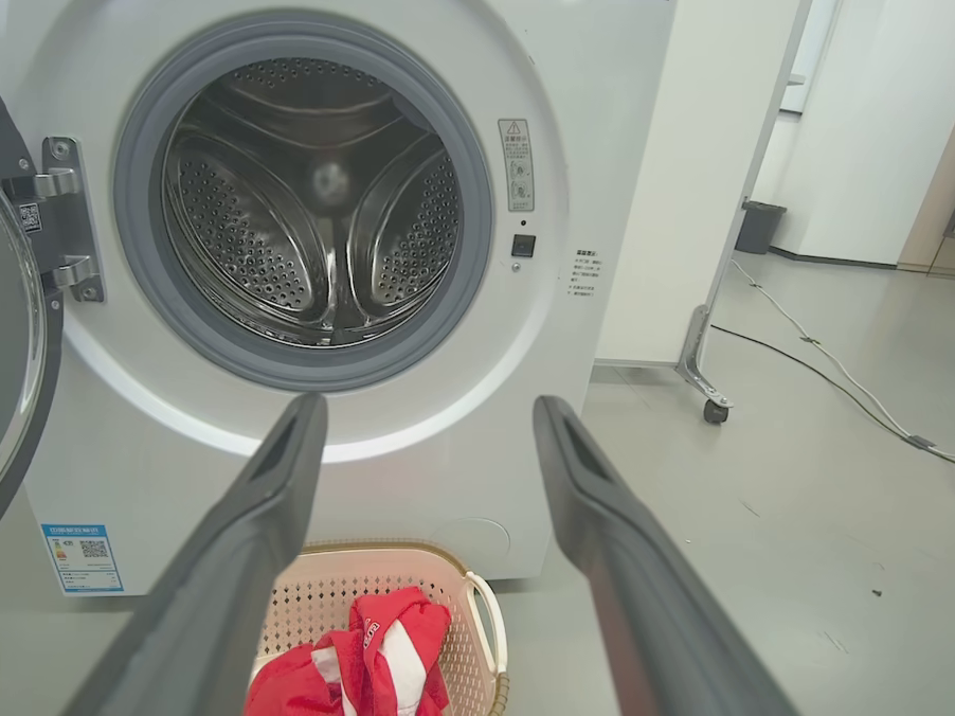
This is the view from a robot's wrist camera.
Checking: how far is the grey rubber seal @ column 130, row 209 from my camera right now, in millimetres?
Roughly 450 millimetres.
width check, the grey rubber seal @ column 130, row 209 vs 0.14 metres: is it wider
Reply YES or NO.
YES
